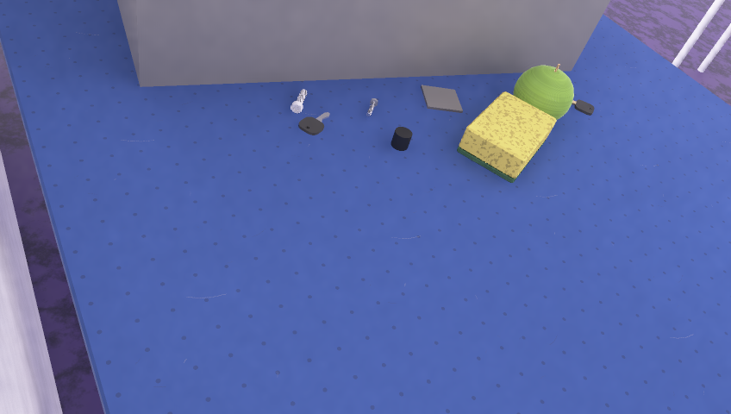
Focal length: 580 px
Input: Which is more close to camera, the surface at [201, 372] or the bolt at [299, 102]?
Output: the surface at [201, 372]
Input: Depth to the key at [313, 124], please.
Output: around 61.0 centimeters
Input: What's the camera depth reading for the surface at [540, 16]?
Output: around 74.5 centimeters
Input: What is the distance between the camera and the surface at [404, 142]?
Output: around 61.1 centimeters
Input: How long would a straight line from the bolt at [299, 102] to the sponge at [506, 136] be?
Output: around 22.6 centimeters
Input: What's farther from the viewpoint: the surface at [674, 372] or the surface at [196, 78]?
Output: the surface at [196, 78]
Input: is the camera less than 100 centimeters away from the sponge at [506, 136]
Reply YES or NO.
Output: YES
